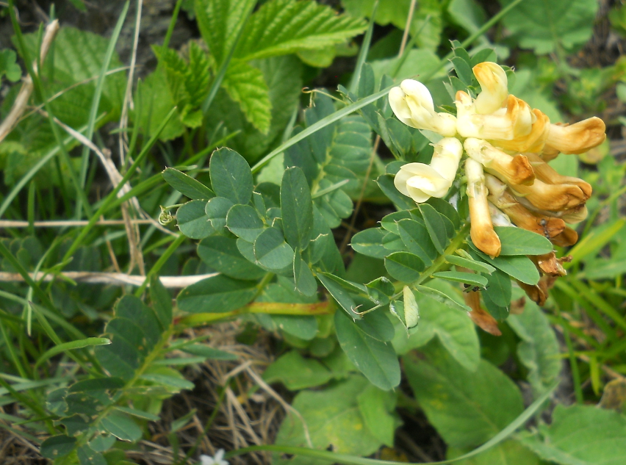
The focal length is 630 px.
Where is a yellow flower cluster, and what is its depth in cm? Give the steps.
Location: (499, 161)
Endpoints: (393, 88), (583, 218)
Span in the image = √((583 - 393)² + (218 - 88)²) = 230 px
Real span ≈ 6.4 cm
Distance = focal length × real span / span in the image = 630 × 6.4 / 230 = 17.5 cm
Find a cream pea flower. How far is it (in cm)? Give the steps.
Location: (419, 109)
Endpoints: (392, 88), (455, 134)
Span in the image = √((455 - 392)² + (134 - 88)²) = 78 px
Real span ≈ 2.1 cm
Distance = focal length × real span / span in the image = 630 × 2.1 / 78 = 17.0 cm
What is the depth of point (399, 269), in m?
0.168
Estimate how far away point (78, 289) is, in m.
0.246
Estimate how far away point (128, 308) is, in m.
0.202
